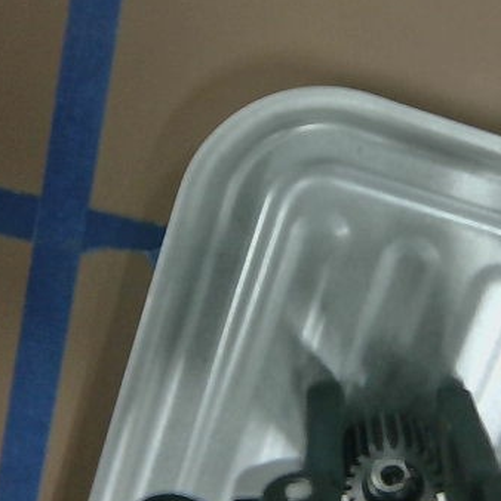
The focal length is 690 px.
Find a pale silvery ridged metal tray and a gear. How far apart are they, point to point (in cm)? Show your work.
Pale silvery ridged metal tray: pixel (380, 243), depth ≈ 14.1 cm
Gear: pixel (392, 483), depth ≈ 13.9 cm
Difference across the image ≈ 4.8 cm
Depth difference = 14.1 - 13.9 = 0.2 cm
Total distance = sqrt(difference across the image^2 + depth difference^2) = sqrt(4.8^2 + 0.2^2) = 4.8 cm
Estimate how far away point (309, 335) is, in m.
0.145
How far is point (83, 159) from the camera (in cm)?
14.1
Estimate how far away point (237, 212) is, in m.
0.138
